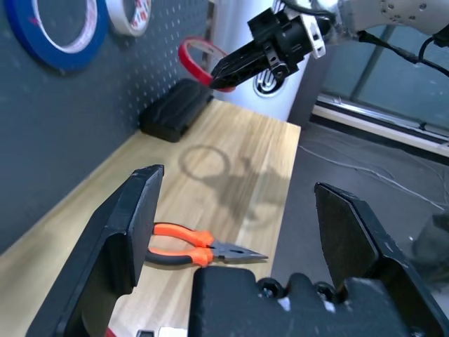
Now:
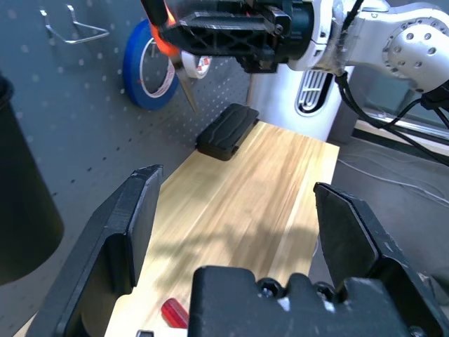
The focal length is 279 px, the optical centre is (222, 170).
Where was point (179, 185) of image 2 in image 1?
[117, 172]
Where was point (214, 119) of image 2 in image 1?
[161, 94]
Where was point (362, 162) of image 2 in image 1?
[319, 147]
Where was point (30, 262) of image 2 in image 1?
out of view
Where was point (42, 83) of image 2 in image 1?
out of view
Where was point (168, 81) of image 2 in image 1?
[89, 33]
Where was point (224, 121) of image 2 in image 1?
[173, 97]
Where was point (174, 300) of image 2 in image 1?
hidden
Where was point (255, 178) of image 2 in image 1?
[208, 162]
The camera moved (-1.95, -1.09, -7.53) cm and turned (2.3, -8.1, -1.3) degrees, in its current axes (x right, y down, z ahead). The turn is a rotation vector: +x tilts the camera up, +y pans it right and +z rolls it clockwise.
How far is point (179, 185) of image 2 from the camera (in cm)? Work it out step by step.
In image 1: (117, 172)
Lens distortion: small
Corrected for the turn = (117, 172) rotated by (-2.3, 8.1, 1.3) degrees = (160, 181)
Shift in x = 160 - 179 = -19 px
Pixels from centre = 160 - 222 = -62 px
Depth = (focal length * move right - pixels from centre * move ahead) / shift = (279 * (-1.95) - (-62) * (-7.53)) / (-19) = (-544.05 - 466.86) / (-19) = -1010.91 / (-19) = 53.2 cm
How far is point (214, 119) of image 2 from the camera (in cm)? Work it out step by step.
In image 1: (161, 94)
Lens distortion: small
Corrected for the turn = (161, 94) rotated by (-2.3, 8.1, 1.3) degrees = (203, 106)
Shift in y = 106 - 119 = -13 px
Pixels from centre = 106 - 170 = -64 px
Depth = (focal length * move down - pixels from centre * move ahead) / shift = (279 * (-1.09) - (-64) * (-7.53)) / (-13) = (-304.11 - 481.92) / (-13) = -786.03 / (-13) = 60.5 cm
